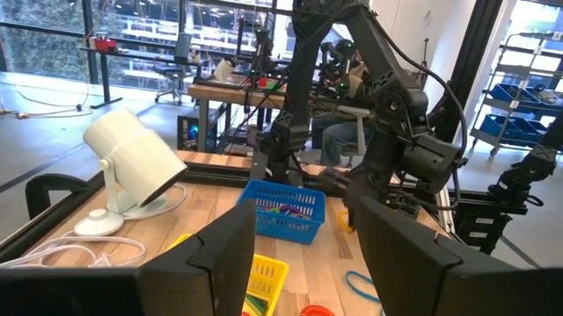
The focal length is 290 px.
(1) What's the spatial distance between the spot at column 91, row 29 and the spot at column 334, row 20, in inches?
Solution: 164.3 inches
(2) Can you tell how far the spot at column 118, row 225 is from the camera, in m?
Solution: 0.460 metres
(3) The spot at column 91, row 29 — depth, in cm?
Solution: 352.3 centimetres
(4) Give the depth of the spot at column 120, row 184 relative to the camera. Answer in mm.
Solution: 471 millimetres
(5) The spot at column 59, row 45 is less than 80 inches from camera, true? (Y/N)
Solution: N
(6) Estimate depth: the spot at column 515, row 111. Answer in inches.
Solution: 142.6 inches
